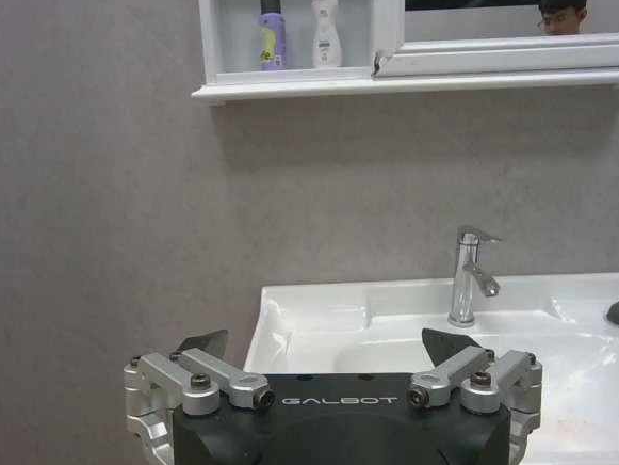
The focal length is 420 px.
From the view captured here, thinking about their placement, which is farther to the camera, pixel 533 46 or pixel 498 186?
pixel 498 186

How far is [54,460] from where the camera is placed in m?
0.96

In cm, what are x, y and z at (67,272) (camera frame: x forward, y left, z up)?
(85.2, 49.9, -8.2)

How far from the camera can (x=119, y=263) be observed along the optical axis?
2.788 ft

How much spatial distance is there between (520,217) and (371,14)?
0.47 meters

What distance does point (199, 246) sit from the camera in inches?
33.13

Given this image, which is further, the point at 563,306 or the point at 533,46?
the point at 563,306

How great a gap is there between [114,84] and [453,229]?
69.9 cm

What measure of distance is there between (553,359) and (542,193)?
1.024ft

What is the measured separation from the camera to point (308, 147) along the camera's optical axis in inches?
31.32

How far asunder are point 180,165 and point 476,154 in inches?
22.22

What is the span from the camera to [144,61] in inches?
29.96

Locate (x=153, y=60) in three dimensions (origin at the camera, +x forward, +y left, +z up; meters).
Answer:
(0.761, 0.283, 0.313)

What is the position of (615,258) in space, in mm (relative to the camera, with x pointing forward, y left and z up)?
(850, -619, -53)

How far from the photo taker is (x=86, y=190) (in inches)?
32.06

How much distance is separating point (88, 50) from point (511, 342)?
92.5cm

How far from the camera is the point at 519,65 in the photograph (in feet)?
2.18

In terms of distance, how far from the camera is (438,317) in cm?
82.7

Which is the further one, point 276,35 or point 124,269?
point 124,269

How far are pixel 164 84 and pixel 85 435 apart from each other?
0.80 m

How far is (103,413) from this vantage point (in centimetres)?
93.2
